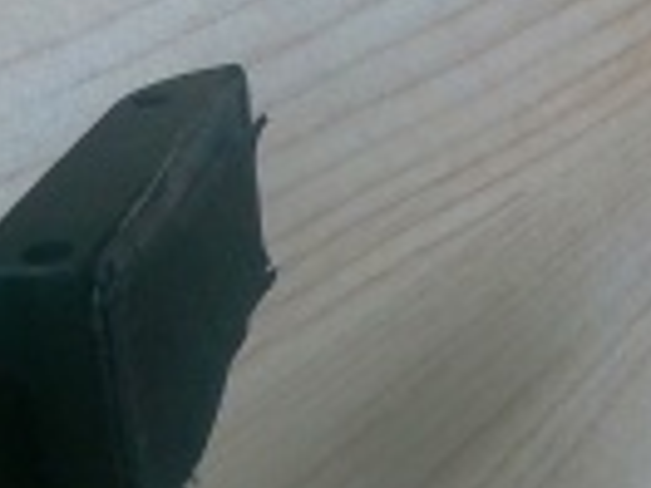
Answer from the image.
Q: Is pixel (101, 347) less than 3.6 cm away from where the picture was taken?
A: no
Q: Tell me how far into the scene pixel (540, 41) sits, measured from the camera.
A: 16.6 cm or so.
Q: What depth does the camera see pixel (648, 120) at?
A: Close to 16.3 cm.
Q: Range to pixel (332, 209)?
A: Around 16.1 cm.
Q: How far back from the lens is pixel (41, 298)?
A: Approximately 7.7 cm.
Q: How far from pixel (308, 401) is pixel (332, 209)?
A: They're about 2.8 cm apart.
Q: Please report the distance between the lens and pixel (618, 219).
A: Roughly 15.9 cm.
